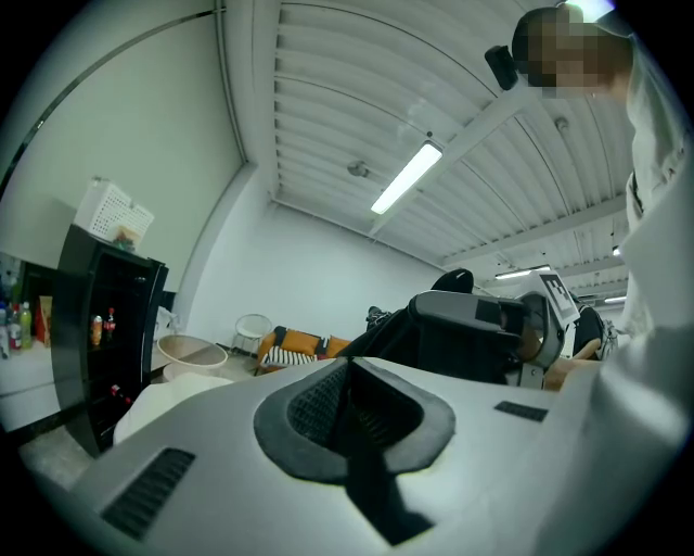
Prompt: Please identify which of the spot at (372, 254) and the tube light at (407, 179) is nearest the camera. Format: JSON
Response: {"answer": "tube light at (407, 179)"}

Prompt: distance camera the spot at (424, 150)
I need it in m. Roughly is fine. Format: JSON
Response: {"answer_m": 1.1}

Prompt: From the camera, how far is the spot at (293, 336) (m)? Roughly is fine. Format: JSON
Response: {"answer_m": 2.4}

